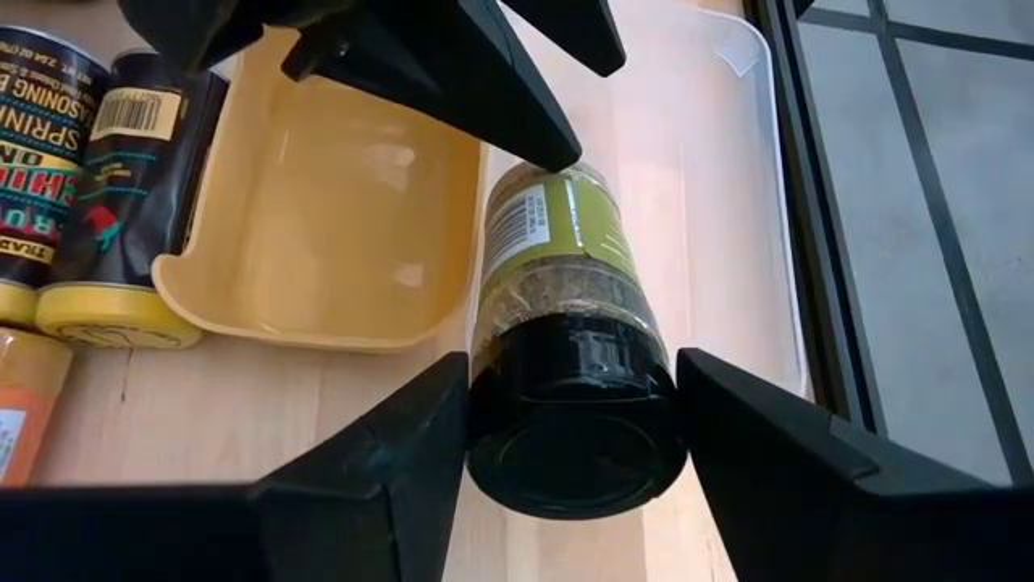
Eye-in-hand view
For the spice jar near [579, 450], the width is 38 millimetres.
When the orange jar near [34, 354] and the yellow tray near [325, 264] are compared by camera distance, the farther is the yellow tray.
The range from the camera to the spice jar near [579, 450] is 94 millimetres.
